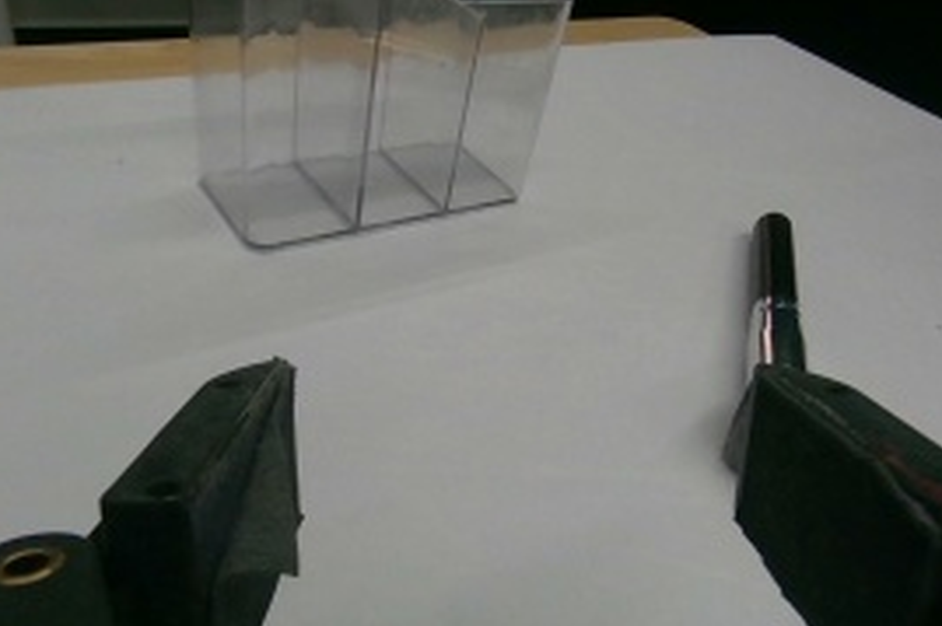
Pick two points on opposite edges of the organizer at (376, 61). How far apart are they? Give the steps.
Physical size ≈ 13.2 cm
Edge pixels: (197, 103), (544, 103)
Apparent size = 544 − 197 = 347 px
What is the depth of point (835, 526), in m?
0.081
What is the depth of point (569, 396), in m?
0.247
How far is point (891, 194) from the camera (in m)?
0.422
